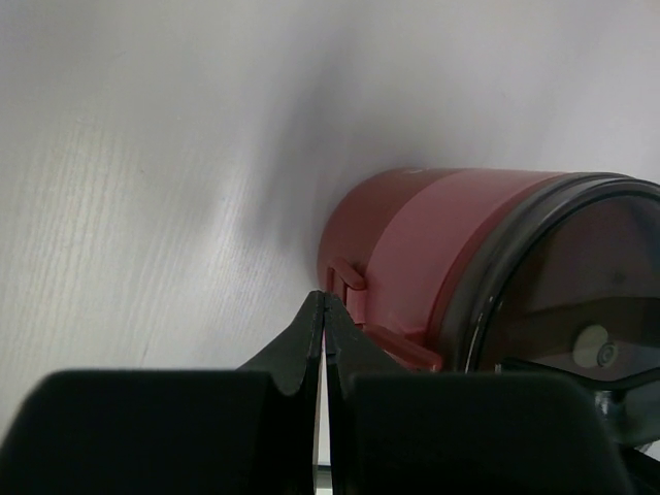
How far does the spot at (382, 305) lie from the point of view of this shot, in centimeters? roughly 19.1 centimetres
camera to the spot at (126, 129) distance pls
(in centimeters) roughly 24.4 centimetres
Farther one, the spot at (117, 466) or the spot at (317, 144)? the spot at (317, 144)
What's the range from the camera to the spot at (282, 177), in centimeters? roughly 28.5 centimetres
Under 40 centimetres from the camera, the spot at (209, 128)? yes
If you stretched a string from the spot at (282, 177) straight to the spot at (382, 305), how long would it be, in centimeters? roughly 13.6 centimetres
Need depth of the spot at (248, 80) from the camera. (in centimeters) roughly 26.3 centimetres
